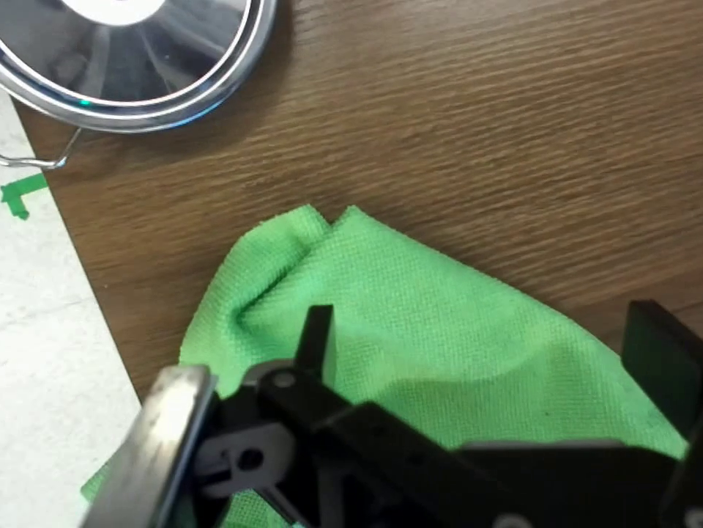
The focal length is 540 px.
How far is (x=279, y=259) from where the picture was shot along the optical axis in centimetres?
21.9

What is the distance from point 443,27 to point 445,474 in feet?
0.62

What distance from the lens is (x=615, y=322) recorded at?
244 millimetres

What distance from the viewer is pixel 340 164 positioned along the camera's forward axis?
0.23 meters

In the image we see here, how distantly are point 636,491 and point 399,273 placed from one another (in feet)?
0.48

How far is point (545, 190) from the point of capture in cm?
23.0

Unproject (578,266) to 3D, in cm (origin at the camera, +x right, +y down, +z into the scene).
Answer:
(10.4, 0.1, 23.8)

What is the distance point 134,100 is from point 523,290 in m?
0.17

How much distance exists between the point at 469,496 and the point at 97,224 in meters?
0.20

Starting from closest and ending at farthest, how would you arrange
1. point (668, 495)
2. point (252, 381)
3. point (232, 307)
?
point (668, 495), point (252, 381), point (232, 307)

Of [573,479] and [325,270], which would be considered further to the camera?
[325,270]

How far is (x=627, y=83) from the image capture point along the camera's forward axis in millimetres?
220

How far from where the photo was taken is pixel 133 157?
22.4 centimetres

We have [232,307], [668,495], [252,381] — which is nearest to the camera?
[668,495]

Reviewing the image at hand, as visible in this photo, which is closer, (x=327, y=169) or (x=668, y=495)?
(x=668, y=495)

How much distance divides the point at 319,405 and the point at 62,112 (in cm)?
13.9

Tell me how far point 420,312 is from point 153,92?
0.13 metres

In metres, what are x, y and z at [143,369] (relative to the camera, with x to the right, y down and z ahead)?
(-0.091, 0.047, 0.246)

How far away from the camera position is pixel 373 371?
0.763 ft

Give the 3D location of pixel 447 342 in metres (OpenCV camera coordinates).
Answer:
(0.042, 0.034, 0.231)

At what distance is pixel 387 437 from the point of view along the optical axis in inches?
3.49

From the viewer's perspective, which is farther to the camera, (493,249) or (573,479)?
(493,249)

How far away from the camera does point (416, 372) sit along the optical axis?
0.767ft
